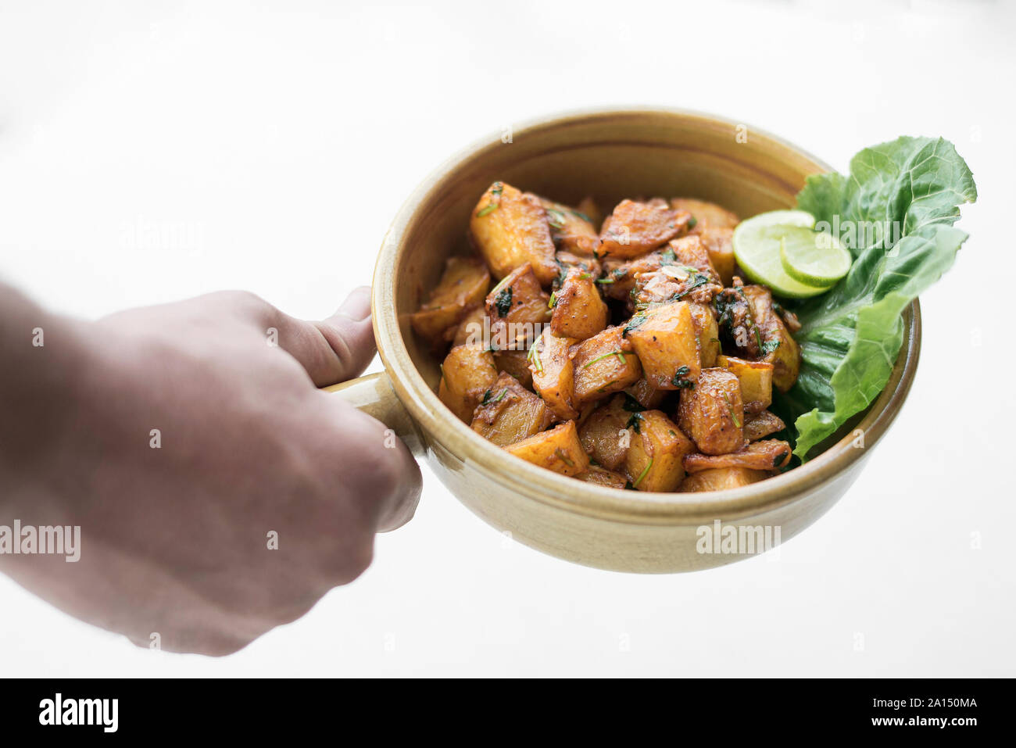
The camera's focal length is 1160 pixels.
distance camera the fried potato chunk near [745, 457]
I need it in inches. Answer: The camera is 14 inches from the fried potato chunk near [745, 457].
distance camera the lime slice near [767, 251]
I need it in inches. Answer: The camera is 16 inches from the lime slice near [767, 251].
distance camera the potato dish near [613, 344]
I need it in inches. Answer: The camera is 15 inches from the potato dish near [613, 344].
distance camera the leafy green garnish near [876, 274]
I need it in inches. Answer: The camera is 15 inches from the leafy green garnish near [876, 274].
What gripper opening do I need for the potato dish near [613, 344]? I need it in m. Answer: It measures about 0.12 metres.
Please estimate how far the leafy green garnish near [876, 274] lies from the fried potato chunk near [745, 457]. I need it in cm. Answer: ~8 centimetres
